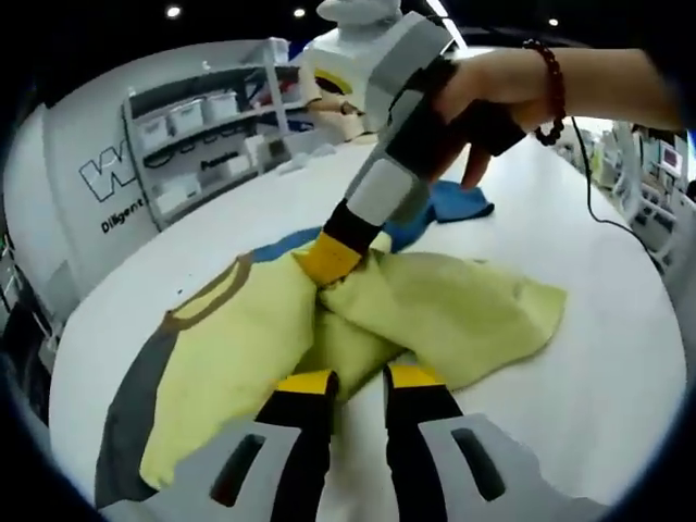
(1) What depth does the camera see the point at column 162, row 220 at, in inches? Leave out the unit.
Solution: 51.3
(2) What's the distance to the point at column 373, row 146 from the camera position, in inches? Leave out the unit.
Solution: 38.0
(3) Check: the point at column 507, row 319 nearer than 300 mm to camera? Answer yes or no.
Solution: yes
